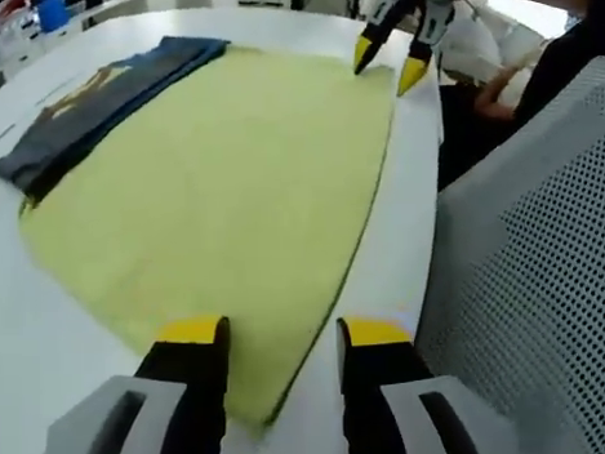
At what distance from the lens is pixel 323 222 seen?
16.7cm

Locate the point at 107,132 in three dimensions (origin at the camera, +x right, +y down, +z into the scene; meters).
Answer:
(-0.188, -0.089, 0.204)

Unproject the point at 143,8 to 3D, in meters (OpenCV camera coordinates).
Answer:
(-1.600, -2.216, 1.763)

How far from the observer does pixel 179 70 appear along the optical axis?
0.277m

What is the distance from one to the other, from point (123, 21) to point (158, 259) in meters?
0.968

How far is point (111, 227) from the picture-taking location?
0.490ft

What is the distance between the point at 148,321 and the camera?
4.76 inches

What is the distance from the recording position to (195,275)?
139 mm

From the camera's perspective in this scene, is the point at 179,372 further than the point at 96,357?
No

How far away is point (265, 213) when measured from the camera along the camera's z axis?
0.549 ft

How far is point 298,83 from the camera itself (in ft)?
0.881

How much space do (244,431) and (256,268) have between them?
0.087 m

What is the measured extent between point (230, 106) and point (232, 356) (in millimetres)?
215

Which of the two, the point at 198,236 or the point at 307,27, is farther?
the point at 307,27

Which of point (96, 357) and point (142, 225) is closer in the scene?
point (96, 357)

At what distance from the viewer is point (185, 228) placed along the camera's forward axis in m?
0.155

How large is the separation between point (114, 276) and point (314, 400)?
0.128m

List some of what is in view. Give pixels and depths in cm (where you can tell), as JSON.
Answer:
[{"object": "yellow garment", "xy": [231, 169], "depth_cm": 18.7}, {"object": "mesh chair", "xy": [539, 274]}, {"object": "folded dark blue garment", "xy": [96, 106], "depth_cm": 22.8}]
